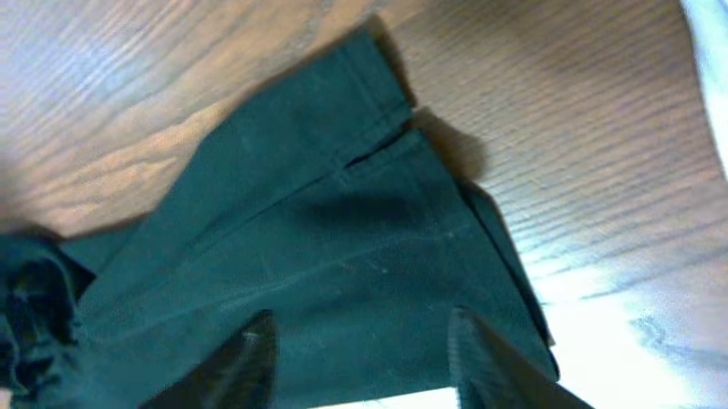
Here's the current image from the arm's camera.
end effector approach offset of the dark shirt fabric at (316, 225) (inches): 5
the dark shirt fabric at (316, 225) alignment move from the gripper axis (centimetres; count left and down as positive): 3, 3
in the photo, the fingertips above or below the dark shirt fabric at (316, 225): below
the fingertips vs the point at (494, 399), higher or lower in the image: higher
